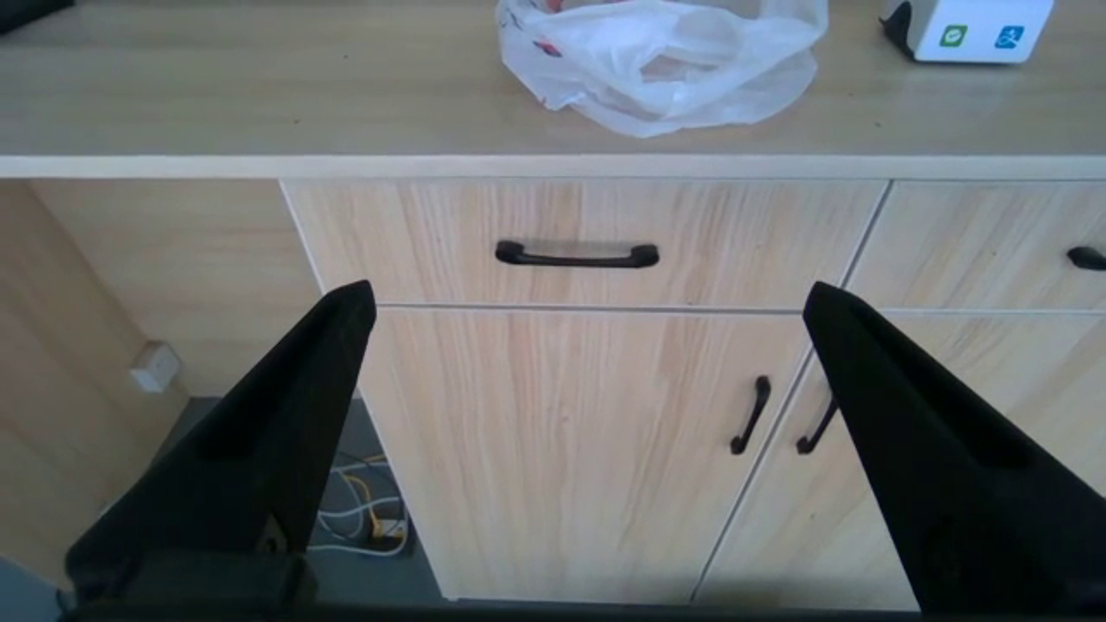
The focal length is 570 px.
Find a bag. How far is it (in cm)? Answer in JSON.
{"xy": [659, 66], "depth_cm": 36.9}
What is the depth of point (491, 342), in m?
0.52
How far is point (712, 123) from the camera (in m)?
0.39
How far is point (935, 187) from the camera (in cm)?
39.9
